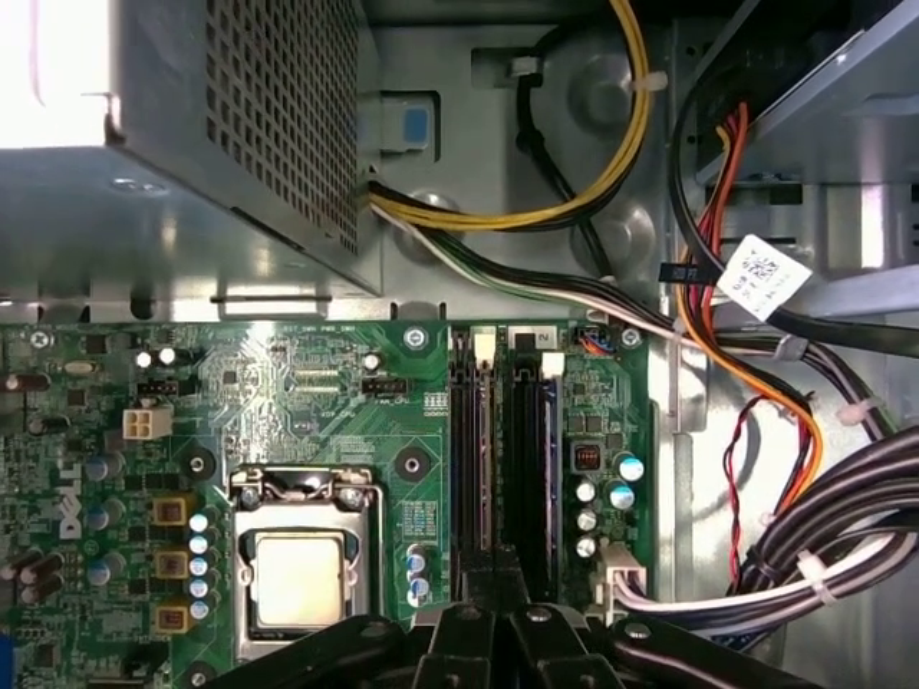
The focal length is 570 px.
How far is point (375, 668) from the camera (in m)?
0.10
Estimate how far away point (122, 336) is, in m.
0.20
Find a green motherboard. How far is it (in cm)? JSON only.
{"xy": [221, 488], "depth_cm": 19.5}
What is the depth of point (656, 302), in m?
0.19
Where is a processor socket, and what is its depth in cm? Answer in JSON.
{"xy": [308, 559], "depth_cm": 19.0}
